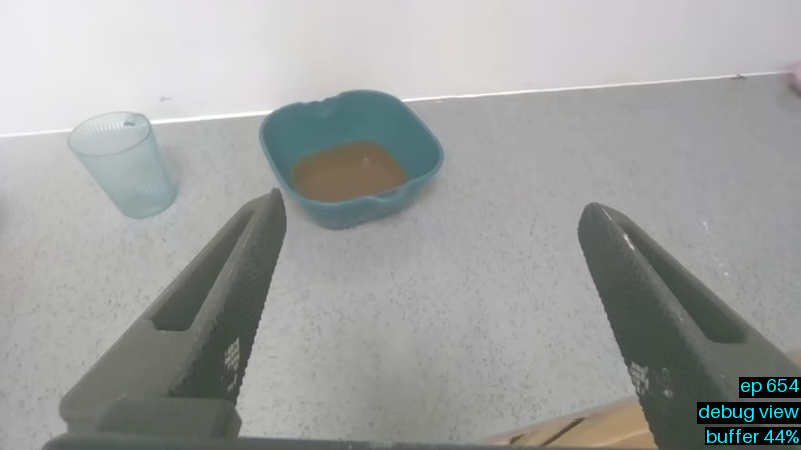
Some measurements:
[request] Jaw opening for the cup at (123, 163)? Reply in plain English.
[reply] A gripper closing on the cup at (123, 163) needs an opening of about 8.1cm.
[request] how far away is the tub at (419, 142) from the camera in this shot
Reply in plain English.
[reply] The photo places the tub at (419, 142) at a depth of 55.6cm.
